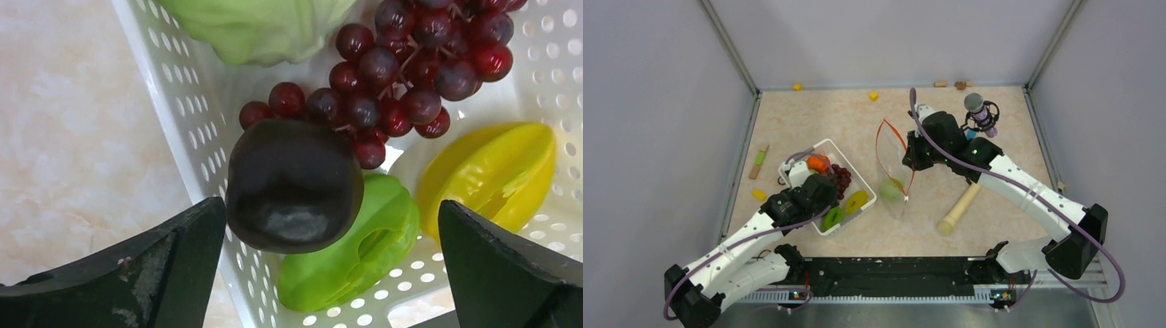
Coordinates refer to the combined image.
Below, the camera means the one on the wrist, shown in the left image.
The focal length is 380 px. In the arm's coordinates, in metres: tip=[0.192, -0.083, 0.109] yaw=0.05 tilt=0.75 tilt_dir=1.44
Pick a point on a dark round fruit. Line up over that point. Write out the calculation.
Dark round fruit: pixel (292, 185)
Spot straight below the gripper: (326, 207)
Offset right in the image ≈ -0.014 m
Offset up in the image ≈ 0.010 m
Image right, in the arm's axes = (cos(yaw), sin(yaw)) = (cos(0.05), sin(0.05)) = (0.999, 0.050)
Image up, in the arm's axes = (-sin(yaw), cos(yaw)) = (-0.050, 0.999)
Move = offset right × image right + offset up × image up = -0.014 × (0.999, 0.050) + 0.010 × (-0.050, 0.999) = (-0.014, 0.009) m
Goal = tip + move = (0.192, -0.083) + (-0.014, 0.009) = (0.178, -0.074) m
Distance to move = √((-0.014)² + 0.009²) = 0.017 m
Already lined up (within 0.02 m)? 0.017 < 0.02, so yes
